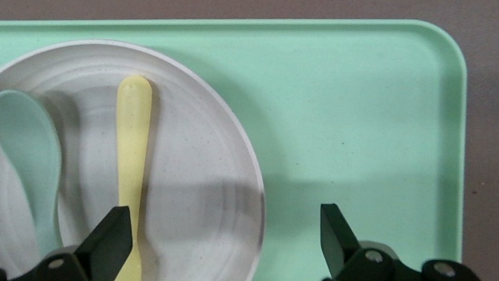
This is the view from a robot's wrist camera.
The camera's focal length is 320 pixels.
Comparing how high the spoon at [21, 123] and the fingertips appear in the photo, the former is higher.
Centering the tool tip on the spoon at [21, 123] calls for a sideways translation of 0.12 metres to the left.
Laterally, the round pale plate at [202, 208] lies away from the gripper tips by 0.02 metres to the left.
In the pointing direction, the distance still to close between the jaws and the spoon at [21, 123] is 0.03 metres.
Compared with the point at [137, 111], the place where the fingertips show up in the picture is lower.
